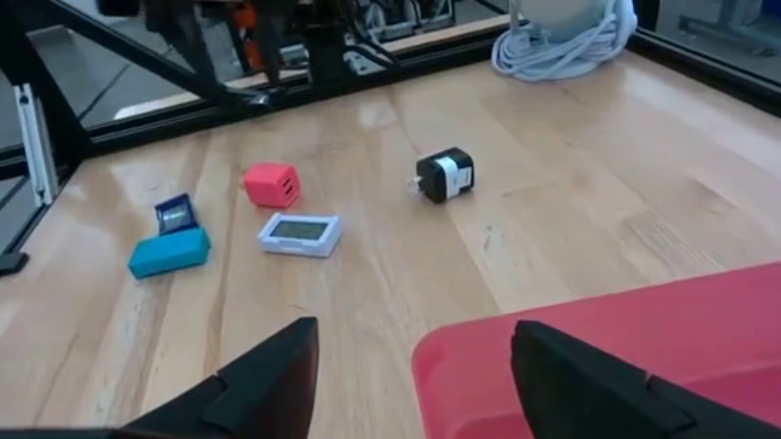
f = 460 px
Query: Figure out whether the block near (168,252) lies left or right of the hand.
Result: left
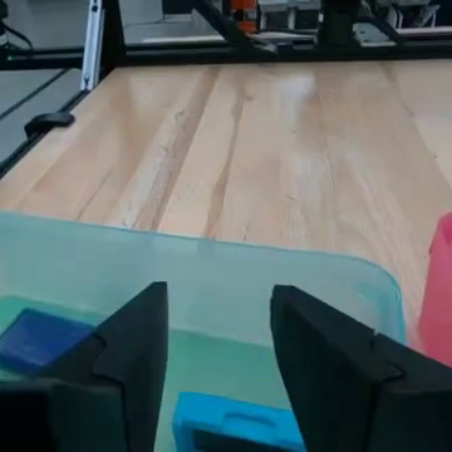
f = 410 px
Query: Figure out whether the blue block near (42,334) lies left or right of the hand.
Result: left
